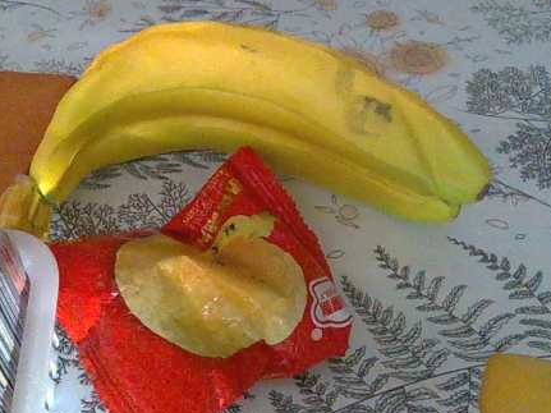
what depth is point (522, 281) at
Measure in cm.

19.3 cm

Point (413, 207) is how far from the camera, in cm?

19.3 cm

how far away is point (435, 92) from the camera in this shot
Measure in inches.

10.2 in

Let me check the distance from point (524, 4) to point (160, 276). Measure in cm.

28.9 cm

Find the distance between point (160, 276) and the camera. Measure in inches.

5.6 in

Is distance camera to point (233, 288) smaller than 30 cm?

yes

